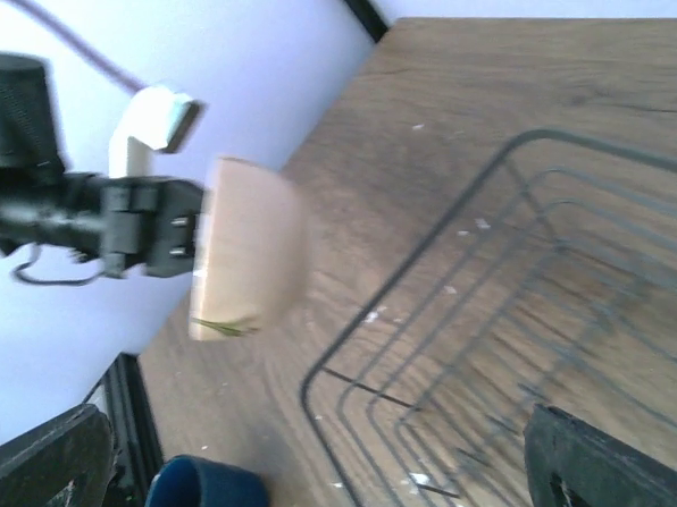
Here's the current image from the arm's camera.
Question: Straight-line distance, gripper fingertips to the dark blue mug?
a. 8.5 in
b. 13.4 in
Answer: b.

